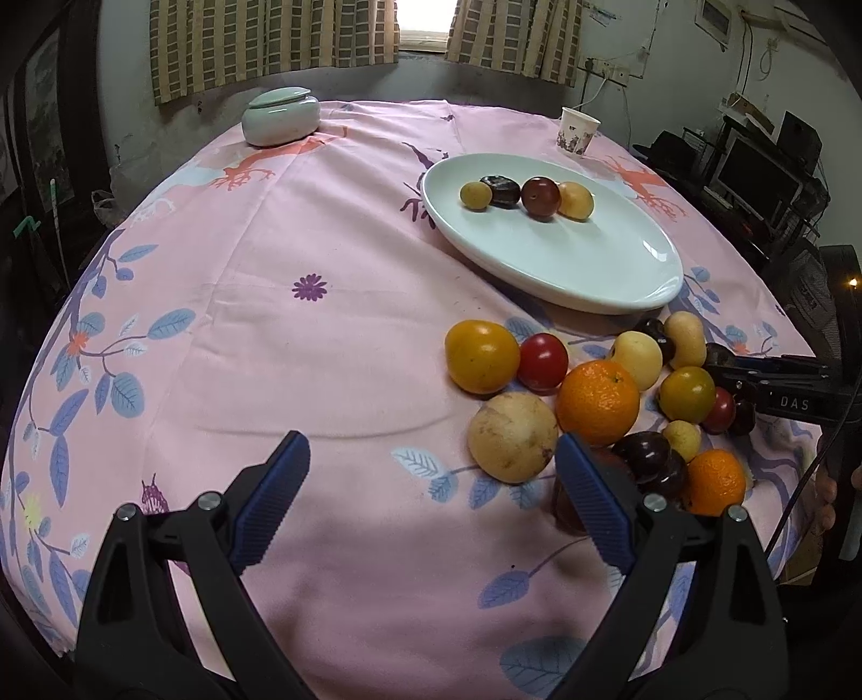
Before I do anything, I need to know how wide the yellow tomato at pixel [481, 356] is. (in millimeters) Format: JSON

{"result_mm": 38}

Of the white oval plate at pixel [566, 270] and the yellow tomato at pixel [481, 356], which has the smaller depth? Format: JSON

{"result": "yellow tomato"}

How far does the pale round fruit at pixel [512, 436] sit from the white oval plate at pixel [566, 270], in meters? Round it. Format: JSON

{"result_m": 0.17}

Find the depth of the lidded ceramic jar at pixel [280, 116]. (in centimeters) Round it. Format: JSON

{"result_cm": 39}

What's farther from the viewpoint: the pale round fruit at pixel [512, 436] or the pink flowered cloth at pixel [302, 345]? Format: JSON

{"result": "pink flowered cloth"}

